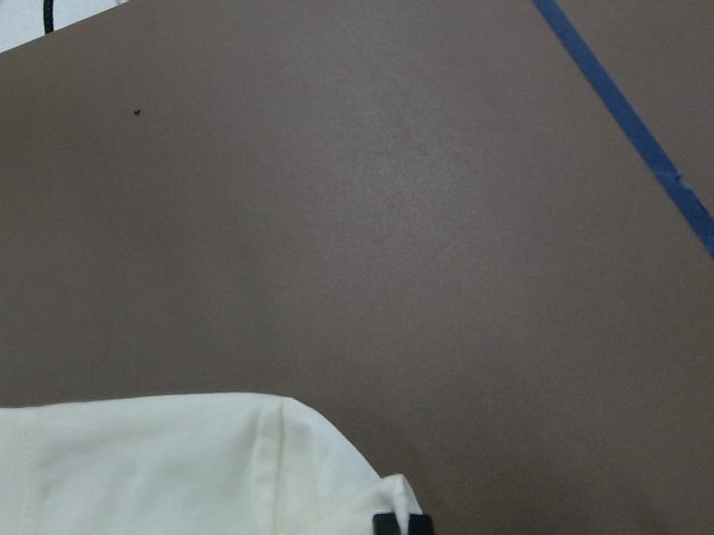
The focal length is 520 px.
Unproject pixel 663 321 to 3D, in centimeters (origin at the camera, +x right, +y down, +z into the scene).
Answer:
(12.2, 2.2, 20.6)

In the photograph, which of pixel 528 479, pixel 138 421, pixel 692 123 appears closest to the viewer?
pixel 528 479

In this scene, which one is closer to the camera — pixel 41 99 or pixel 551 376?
pixel 551 376

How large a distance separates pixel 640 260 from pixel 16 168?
0.997 ft

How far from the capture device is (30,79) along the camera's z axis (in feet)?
0.944

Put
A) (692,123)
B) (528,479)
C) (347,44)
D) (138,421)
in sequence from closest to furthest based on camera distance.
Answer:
(528,479)
(138,421)
(692,123)
(347,44)

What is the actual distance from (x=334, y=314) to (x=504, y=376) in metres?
0.074

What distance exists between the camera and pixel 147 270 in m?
0.239

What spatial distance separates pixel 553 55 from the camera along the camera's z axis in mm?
255

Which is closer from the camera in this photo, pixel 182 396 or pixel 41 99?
pixel 182 396

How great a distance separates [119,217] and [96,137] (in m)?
0.052

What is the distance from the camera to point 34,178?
0.865 feet

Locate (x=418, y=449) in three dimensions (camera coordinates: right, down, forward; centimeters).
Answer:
(2.3, 7.1, 20.0)

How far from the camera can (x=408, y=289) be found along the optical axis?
222 millimetres

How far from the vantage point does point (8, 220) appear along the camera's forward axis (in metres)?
0.257

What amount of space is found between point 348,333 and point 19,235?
17.2 cm

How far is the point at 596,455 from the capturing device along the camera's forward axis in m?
0.192

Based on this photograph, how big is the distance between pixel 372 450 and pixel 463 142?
0.145 metres

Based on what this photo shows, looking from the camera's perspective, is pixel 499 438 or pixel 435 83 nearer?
pixel 499 438

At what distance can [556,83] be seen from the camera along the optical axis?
24.9 centimetres

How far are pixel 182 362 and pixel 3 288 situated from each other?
0.328 feet

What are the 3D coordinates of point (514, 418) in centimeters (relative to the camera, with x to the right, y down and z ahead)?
(6.1, 5.9, 20.0)

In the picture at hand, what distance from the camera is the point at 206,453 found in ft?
0.677
